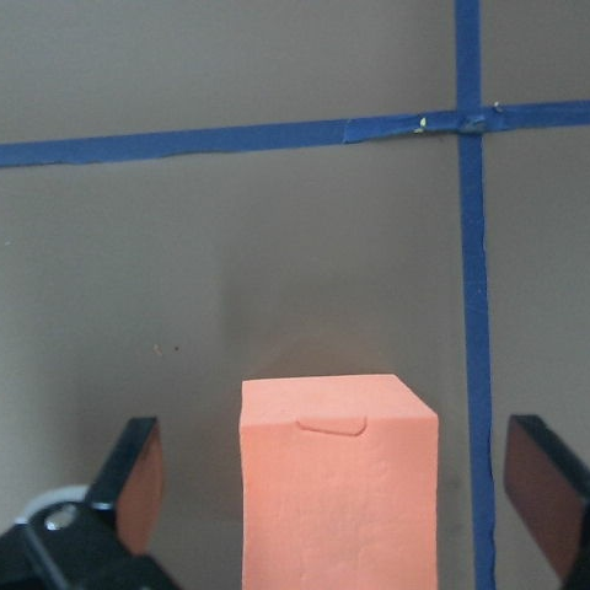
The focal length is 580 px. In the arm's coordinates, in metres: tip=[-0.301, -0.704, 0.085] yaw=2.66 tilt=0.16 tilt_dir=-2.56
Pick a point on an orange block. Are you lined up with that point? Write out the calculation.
Orange block: pixel (342, 449)
Going straight down, the gripper lands at: (329, 425)
Offset right in the image ≈ 0.004 m
Offset up in the image ≈ -0.007 m
Image right, in the arm's axes = (cos(yaw), sin(yaw)) = (cos(2.66), sin(2.66)) = (-0.886, 0.463)
Image up, in the arm's axes = (-sin(yaw), cos(yaw)) = (-0.463, -0.886)
Move = offset right · image right + offset up · image up = 0.004 · (-0.886, 0.463) + (-0.007) · (-0.463, -0.886) = (0.000, 0.008) m
Target = tip + move = (-0.301, -0.704) + (0.000, 0.008) = (-0.301, -0.696) m
Length of the move = √(0.000² + 0.008²) = 0.008 m
Lined up (within 0.02 m)? 0.008 < 0.02, so yes
